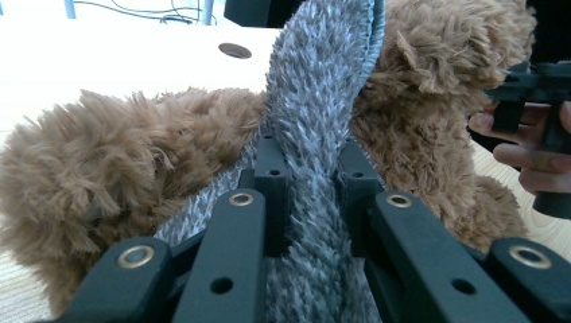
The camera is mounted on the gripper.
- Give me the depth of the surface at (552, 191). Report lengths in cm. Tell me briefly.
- Somewhere near 23.9 centimetres.
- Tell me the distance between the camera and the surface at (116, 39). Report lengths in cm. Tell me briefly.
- Looks like 34.8 centimetres.
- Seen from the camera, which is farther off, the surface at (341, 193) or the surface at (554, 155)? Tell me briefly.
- The surface at (554, 155) is further.
